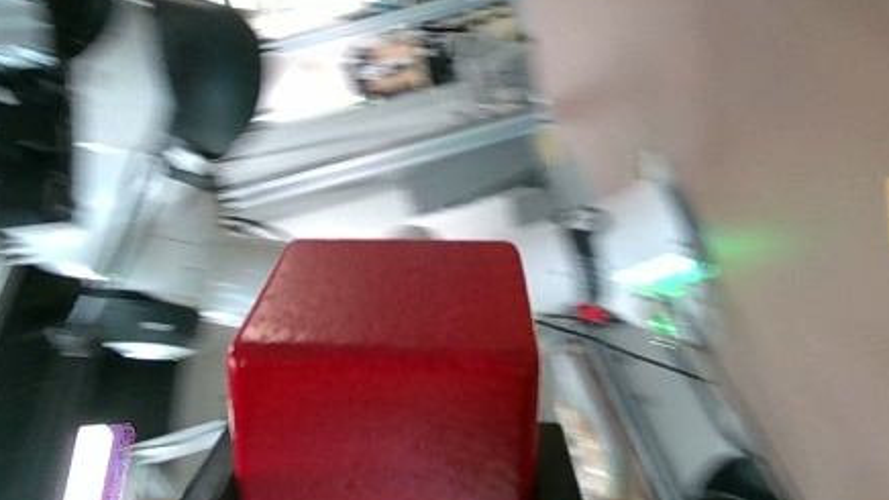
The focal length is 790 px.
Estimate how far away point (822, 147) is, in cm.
62.8
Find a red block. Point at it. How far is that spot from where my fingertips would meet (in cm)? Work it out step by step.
Where the fingertips would meet: pixel (399, 462), depth: about 16.4 cm
Red block: pixel (386, 413), depth: about 12.6 cm
Forward = object depth - fingertip depth = 12.6 - 16.4 = -3.8 cm
Right of the fingertips: about 0.0 cm
Down from the fingertips: about -2.2 cm
Total distance = sqrt(forward^2 + right^2 + down^2) = sqrt((-3.8)^2 + 0.0^2 + (-2.2)^2) = 4.4 cm
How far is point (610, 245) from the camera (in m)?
1.001
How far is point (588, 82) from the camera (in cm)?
129.8
